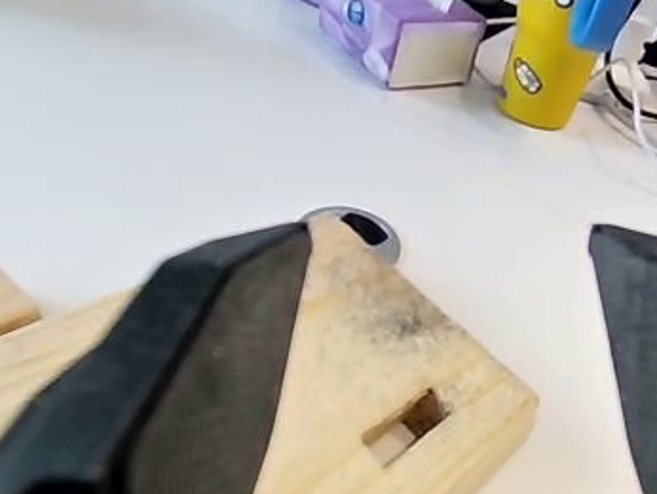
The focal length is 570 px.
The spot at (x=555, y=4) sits 40.3 cm from the camera.
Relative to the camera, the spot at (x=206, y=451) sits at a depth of 7.0 cm.
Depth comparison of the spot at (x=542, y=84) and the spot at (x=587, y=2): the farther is the spot at (x=542, y=84).
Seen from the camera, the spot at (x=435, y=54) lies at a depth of 47.6 cm.
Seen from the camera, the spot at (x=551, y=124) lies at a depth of 46.5 cm.
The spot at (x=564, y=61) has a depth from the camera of 42.6 cm.
